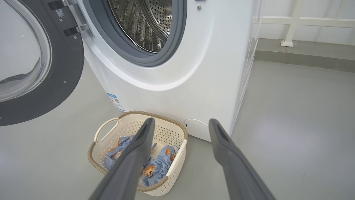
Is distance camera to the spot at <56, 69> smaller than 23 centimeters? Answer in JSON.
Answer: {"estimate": false}
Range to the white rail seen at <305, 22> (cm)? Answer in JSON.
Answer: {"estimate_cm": 72.8}
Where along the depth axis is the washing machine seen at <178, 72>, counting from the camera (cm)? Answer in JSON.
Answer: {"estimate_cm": 37.6}
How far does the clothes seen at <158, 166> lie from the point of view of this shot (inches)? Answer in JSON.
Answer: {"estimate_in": 15.2}
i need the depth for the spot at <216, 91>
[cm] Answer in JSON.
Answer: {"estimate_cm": 33.3}
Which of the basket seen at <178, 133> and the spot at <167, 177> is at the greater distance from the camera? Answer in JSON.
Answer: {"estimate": "basket seen at <178, 133>"}
